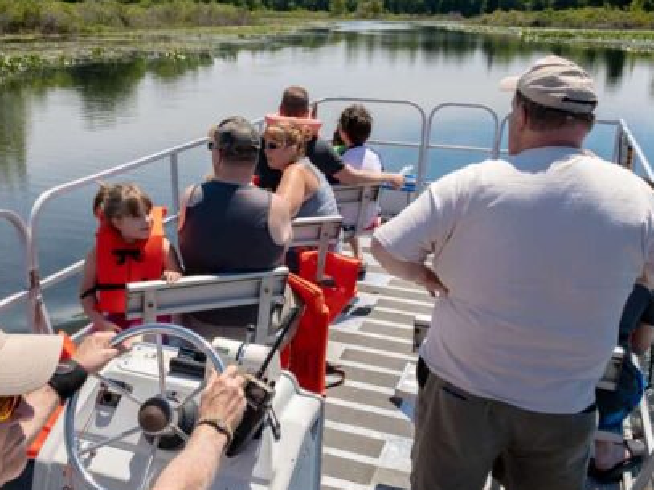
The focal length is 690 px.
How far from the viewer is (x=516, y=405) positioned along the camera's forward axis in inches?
77.7

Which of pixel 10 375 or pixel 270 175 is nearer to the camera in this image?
pixel 10 375

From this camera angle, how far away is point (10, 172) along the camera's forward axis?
12.7m

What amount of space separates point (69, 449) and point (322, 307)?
1696 millimetres

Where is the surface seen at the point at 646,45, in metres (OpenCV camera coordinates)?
(23.85, -14.90, 53.56)

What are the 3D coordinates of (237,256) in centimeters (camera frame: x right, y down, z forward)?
(-41, 5, 312)

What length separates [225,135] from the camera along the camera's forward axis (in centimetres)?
298

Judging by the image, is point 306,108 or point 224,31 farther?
point 224,31

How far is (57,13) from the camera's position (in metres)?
42.7

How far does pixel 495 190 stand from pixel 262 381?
0.79 m

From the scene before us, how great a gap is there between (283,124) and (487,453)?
2.53 meters

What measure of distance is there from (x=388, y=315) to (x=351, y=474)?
2.10 metres

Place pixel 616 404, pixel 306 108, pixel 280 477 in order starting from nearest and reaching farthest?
pixel 280 477 → pixel 616 404 → pixel 306 108

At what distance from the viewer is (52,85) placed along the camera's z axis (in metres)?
22.0

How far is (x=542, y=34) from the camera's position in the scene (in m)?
68.1

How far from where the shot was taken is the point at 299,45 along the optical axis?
46.8 m

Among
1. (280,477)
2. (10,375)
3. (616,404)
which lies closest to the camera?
(10,375)

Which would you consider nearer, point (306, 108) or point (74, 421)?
point (74, 421)

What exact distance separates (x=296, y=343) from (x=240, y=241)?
596mm

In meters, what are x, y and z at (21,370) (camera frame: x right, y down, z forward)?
(-0.55, 0.23, 1.22)

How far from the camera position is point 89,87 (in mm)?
22376

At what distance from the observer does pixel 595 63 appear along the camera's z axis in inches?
1515

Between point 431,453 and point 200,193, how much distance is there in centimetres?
156
